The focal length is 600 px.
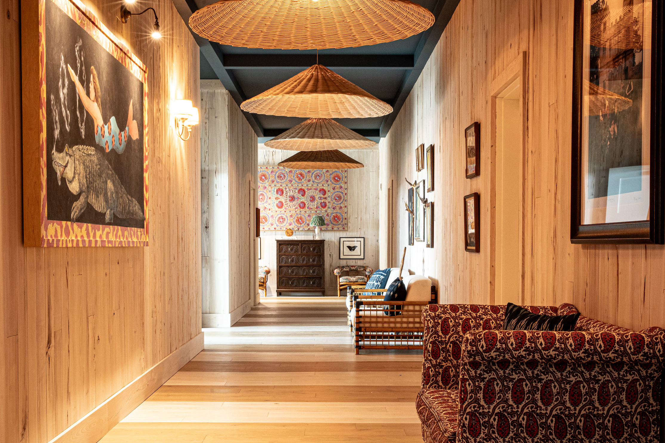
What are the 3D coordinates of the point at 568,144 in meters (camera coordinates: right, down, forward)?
(1.14, -0.37, 2.93)

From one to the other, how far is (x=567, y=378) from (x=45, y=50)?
2539 mm

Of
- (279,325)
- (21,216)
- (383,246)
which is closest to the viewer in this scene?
(21,216)

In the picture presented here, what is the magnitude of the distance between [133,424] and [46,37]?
234 cm

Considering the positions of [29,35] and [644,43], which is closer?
[644,43]

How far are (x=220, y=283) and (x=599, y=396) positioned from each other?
6.86m

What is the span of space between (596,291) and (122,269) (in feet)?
9.39

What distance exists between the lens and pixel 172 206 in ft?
17.3

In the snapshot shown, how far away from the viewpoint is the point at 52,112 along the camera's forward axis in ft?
9.20

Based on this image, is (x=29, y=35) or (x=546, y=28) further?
(x=546, y=28)

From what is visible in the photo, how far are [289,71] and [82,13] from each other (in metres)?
4.87

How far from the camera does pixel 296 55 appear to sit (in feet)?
24.1

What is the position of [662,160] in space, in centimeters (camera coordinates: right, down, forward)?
(112, -21, 207)

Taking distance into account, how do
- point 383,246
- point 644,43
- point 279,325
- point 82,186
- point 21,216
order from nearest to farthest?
1. point 644,43
2. point 21,216
3. point 82,186
4. point 279,325
5. point 383,246

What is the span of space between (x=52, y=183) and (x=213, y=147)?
5655 millimetres

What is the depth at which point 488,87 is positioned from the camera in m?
4.47

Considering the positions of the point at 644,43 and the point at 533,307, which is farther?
the point at 533,307

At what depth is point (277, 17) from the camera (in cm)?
295

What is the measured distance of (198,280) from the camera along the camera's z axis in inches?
255

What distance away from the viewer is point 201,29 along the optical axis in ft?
9.74

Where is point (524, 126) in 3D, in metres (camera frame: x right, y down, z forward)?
(1.14, -0.56, 3.60)

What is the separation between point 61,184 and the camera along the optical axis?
2.88 m

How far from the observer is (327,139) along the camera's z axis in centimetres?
662
